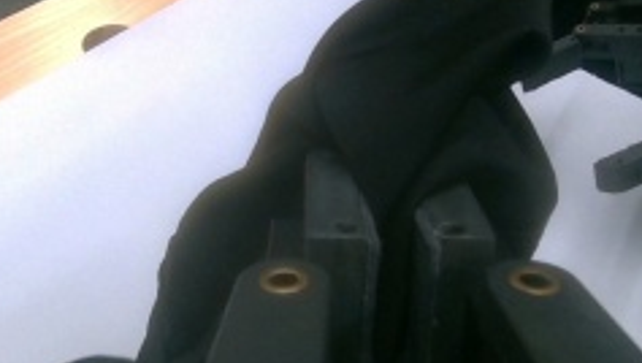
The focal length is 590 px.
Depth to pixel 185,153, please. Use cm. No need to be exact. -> 40 cm.
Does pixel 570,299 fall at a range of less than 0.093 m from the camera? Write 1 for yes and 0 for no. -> 1
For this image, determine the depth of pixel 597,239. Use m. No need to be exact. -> 0.41 m.
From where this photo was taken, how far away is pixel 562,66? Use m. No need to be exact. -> 0.37 m.
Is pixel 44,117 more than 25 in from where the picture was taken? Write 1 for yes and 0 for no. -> 0
